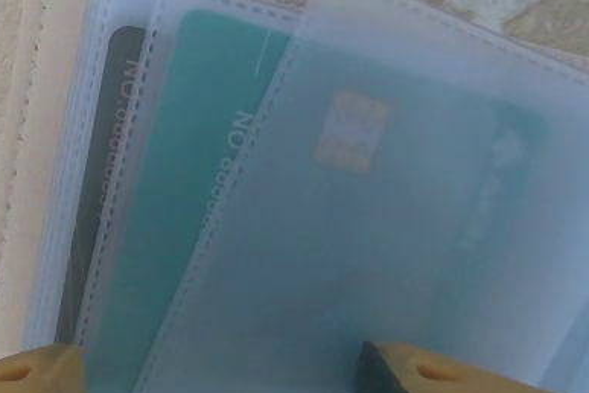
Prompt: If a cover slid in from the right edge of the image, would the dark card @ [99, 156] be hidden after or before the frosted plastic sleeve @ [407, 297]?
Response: after

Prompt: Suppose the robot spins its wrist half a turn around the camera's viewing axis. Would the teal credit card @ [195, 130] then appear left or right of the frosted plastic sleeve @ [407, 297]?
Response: right

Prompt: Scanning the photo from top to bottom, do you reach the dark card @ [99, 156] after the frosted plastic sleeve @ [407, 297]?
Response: no

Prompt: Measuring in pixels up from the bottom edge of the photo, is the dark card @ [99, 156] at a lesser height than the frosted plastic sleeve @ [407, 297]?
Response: no

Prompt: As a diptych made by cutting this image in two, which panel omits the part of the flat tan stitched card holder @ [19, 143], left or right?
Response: right

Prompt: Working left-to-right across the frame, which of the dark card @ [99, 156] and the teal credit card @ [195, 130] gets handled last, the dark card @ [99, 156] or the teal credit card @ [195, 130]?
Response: the teal credit card

